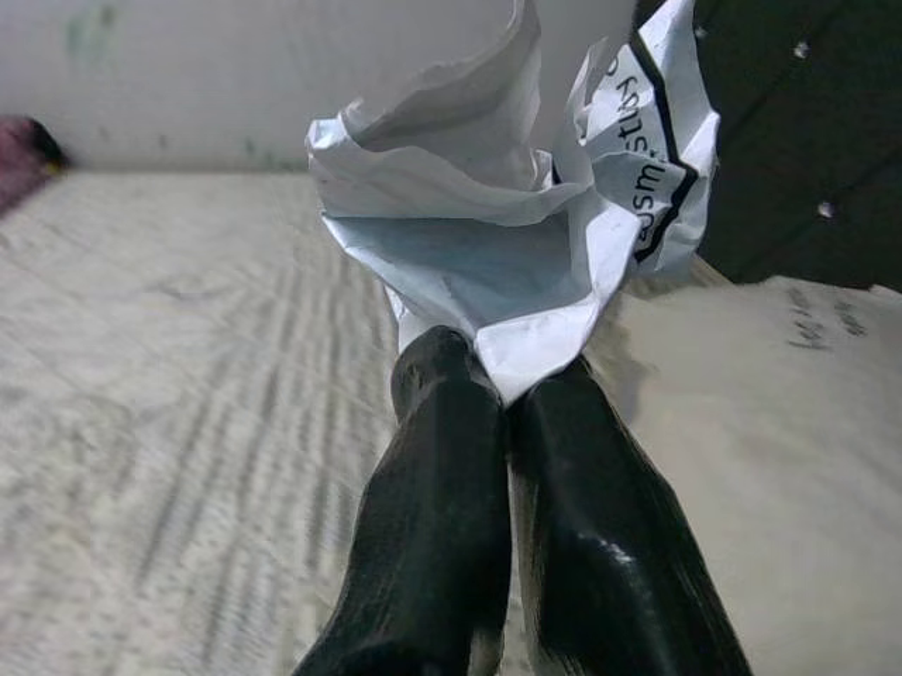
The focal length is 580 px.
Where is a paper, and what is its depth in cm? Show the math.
Pixel: (496, 238)
Edge pixels: (382, 280), (702, 87)
Apparent span = √((702 - 382)² + (280 - 87)²) = 374 px
Real span ≈ 6.7 cm
Depth = focal length · real span / apparent span = 580 · 6.7 / 374 = 10.4 cm
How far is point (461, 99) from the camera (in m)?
0.097
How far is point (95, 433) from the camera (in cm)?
60.7
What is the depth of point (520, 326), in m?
0.086
